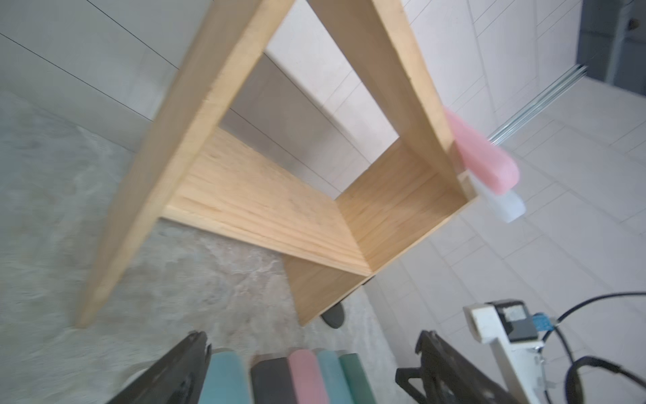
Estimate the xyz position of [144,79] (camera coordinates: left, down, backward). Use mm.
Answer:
(319, -235, -426)

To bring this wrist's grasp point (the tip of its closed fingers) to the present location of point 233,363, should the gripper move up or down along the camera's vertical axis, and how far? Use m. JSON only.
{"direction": "down", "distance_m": 0.170}

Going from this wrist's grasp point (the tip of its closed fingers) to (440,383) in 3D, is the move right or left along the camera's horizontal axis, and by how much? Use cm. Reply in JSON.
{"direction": "right", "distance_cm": 4.3}

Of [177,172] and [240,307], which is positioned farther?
[240,307]

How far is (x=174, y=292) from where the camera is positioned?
35.7cm

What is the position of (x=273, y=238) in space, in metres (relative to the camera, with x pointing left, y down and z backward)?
(0.049, 0.030, -0.273)

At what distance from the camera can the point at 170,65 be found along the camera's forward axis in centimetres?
42.3

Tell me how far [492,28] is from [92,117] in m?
0.896

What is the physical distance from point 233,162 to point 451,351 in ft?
0.995

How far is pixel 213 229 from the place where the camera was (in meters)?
0.224

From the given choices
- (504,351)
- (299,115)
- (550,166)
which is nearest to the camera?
(504,351)

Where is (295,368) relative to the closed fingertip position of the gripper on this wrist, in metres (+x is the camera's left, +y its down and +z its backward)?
(0.033, 0.220, -0.324)

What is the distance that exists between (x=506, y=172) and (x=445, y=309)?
0.669 m

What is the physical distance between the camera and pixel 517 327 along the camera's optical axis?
21.5 cm

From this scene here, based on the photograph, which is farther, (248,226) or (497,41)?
(497,41)

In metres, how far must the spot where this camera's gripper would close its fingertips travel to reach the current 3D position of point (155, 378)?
0.055

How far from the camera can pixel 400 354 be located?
0.790 meters

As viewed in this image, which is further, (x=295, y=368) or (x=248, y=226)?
(x=295, y=368)

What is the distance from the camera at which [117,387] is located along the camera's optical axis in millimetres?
252

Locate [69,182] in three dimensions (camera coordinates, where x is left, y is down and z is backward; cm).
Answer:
(37.7, -4.4, -34.7)

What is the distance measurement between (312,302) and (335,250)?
0.610ft

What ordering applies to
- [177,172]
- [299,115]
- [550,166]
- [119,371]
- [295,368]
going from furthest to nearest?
[550,166] > [299,115] > [295,368] > [119,371] > [177,172]

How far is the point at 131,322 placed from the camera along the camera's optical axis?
29.6cm

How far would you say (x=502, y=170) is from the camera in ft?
0.734

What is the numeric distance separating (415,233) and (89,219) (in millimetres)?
521

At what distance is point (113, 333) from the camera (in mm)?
278

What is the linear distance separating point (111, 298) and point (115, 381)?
95 mm
